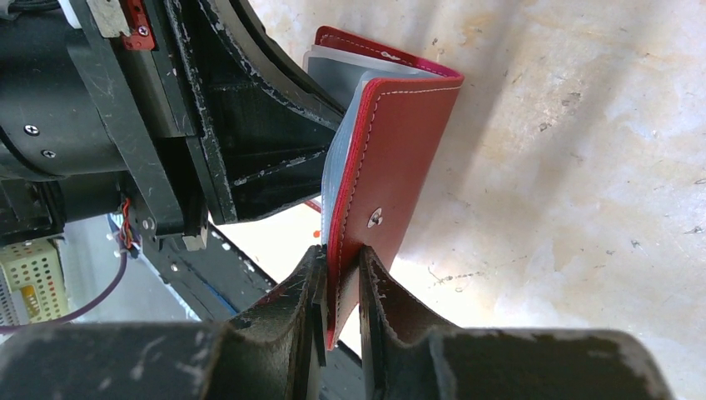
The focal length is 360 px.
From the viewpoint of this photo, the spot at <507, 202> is 15.9 cm away.
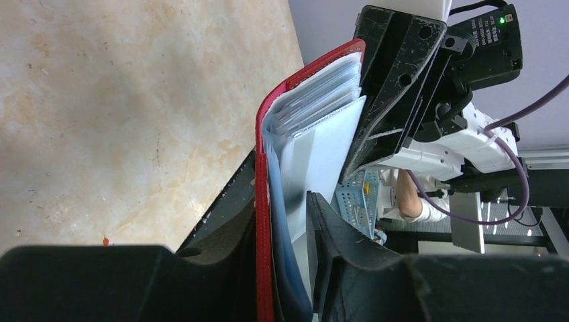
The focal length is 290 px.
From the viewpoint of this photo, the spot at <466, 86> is 28.5 cm away.
